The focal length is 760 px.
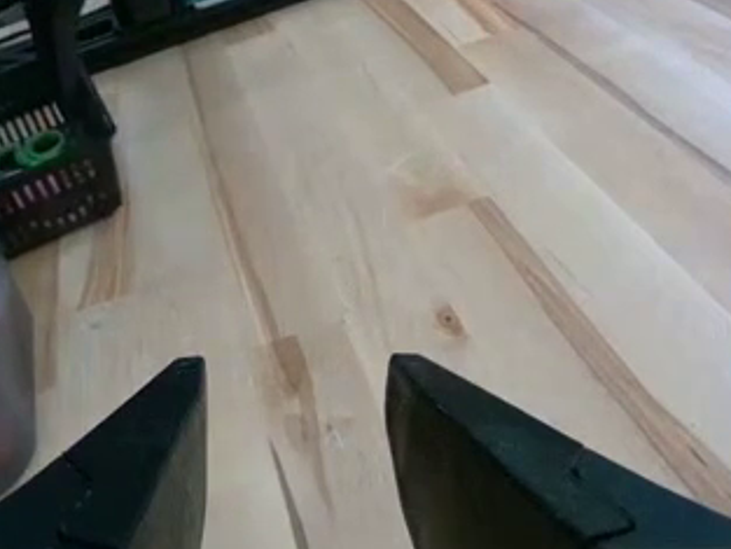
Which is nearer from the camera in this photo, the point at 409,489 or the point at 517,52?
the point at 409,489

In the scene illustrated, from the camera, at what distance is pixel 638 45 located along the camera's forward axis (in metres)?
0.454

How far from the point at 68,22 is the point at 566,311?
0.928 ft

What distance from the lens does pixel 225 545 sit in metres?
0.265

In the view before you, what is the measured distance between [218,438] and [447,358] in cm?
9.6

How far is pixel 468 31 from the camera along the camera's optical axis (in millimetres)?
507

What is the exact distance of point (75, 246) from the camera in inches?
16.23

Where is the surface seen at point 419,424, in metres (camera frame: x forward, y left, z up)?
(0.092, -0.006, -0.018)

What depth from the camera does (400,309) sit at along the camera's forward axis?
1.101 ft

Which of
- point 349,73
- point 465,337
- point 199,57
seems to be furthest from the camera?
point 199,57

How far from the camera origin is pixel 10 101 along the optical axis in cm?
49.1

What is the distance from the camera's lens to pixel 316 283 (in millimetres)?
356

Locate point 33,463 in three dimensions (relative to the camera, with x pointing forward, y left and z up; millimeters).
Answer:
(304, 139, -80)

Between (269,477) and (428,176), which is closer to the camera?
(269,477)

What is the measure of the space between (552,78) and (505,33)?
6.5cm

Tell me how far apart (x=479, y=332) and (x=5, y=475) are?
0.202 metres

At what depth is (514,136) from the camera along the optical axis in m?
0.412

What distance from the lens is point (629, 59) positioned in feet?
1.462

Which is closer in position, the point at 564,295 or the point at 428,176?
the point at 564,295

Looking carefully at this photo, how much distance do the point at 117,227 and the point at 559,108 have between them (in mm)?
249

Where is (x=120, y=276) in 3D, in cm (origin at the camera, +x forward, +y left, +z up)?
(38.6, 12.8, -0.1)

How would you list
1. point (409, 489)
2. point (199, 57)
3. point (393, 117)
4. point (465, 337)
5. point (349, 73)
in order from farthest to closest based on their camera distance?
point (199, 57), point (349, 73), point (393, 117), point (465, 337), point (409, 489)

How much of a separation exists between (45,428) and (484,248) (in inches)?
8.29
